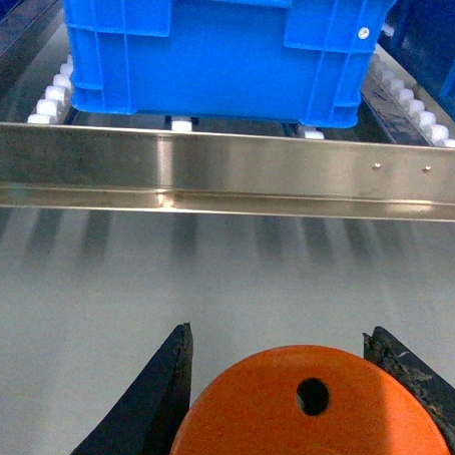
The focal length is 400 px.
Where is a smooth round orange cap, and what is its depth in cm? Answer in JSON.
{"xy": [295, 413], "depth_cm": 6.4}
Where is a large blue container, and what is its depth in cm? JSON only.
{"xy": [287, 60], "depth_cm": 40.0}
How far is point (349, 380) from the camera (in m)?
0.07
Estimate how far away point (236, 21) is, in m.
0.37
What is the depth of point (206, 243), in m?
0.79
